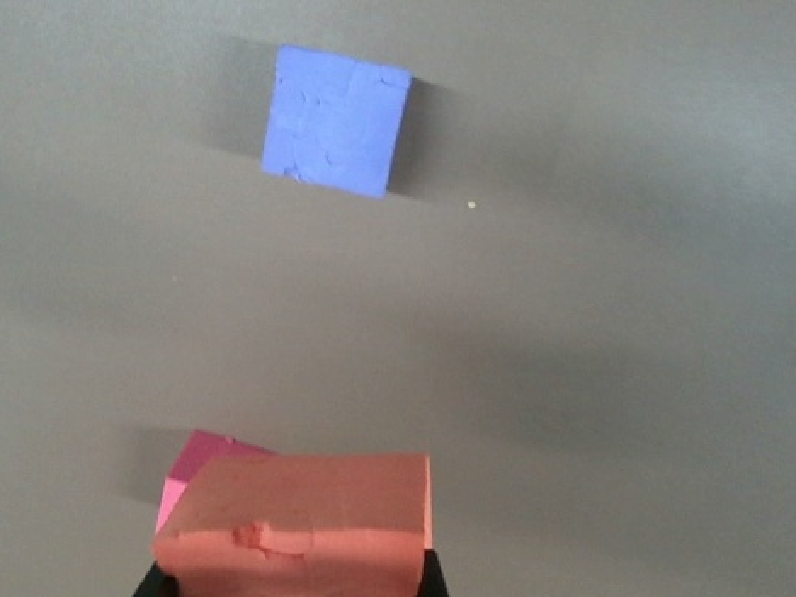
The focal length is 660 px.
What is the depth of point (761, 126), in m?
0.343
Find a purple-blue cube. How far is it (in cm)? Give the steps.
Location: (337, 106)
Edges: (272, 108), (397, 134)
Apparent size = √((397 − 272)² + (134 − 108)²) = 128 px
True size ≈ 6.0 cm
Distance from the camera = focal length × true size / apparent size = 660 × 6.0 / 128 = 30.9 cm
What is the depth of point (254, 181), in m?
0.379
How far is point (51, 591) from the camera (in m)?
0.518
